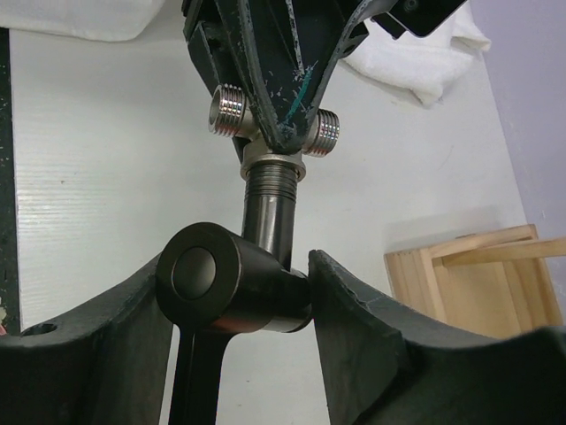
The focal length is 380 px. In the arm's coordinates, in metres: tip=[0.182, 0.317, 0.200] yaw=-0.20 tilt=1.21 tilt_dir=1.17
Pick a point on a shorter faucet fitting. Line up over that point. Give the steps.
Shorter faucet fitting: pixel (228, 279)
Where the gripper would land: (243, 256)
Error right in the picture ≈ -0.021 m
Error up in the picture ≈ -0.012 m
Picture right, in the arm's axes = (cos(yaw), sin(yaw)) = (cos(-0.20), sin(-0.20)) = (0.980, -0.199)
Picture up, in the arm's axes = (-sin(yaw), cos(yaw)) = (0.199, 0.980)
Move = error right · picture right + error up · picture up = -0.021 · (0.980, -0.199) + (-0.012) · (0.199, 0.980) = (-0.023, -0.008) m
Goal = tip + move = (0.182, 0.317) + (-0.023, -0.008) = (0.159, 0.309) m
Length of the move = √((-0.023)² + (-0.008)²) = 0.024 m
Lined up already (within 0.02 m)? 0.024 ≥ 0.02, so no
